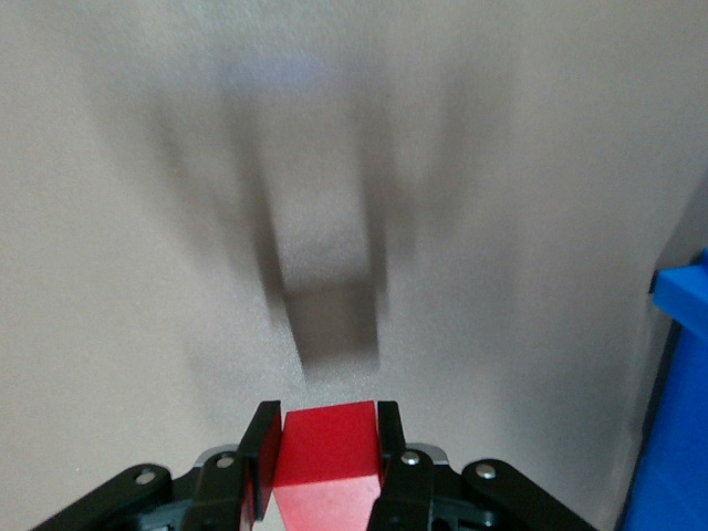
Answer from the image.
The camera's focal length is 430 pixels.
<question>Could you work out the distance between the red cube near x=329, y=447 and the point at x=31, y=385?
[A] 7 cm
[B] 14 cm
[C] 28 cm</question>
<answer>B</answer>
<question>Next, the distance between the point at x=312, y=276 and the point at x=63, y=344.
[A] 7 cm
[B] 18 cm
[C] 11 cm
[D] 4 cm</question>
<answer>C</answer>
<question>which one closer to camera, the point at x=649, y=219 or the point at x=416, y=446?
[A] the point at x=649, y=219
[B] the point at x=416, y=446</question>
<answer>B</answer>
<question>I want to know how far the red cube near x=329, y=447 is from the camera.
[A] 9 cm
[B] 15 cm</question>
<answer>B</answer>
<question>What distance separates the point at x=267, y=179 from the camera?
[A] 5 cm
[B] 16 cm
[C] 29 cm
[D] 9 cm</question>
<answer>B</answer>
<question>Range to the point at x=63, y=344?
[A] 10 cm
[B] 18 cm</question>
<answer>B</answer>
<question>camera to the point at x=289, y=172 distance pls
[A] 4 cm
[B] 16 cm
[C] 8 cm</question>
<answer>B</answer>
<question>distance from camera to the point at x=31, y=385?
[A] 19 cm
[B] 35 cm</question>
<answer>A</answer>
